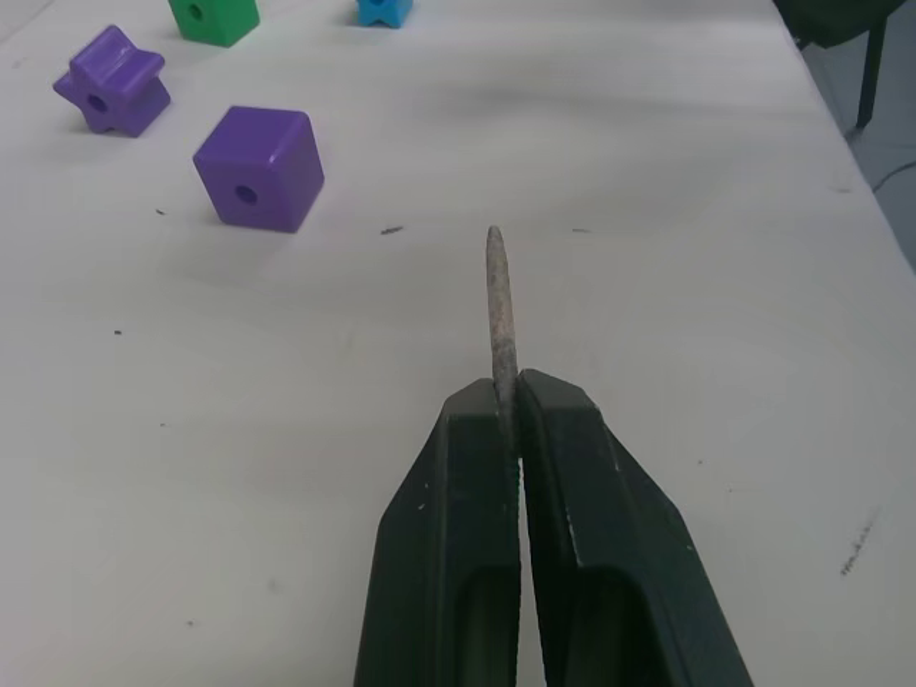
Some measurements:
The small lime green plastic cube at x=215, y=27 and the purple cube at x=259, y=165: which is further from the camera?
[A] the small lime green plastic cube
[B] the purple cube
[A]
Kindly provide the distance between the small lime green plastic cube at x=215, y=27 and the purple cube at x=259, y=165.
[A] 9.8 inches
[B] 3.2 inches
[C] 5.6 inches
[C]
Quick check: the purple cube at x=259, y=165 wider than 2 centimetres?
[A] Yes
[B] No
[A]
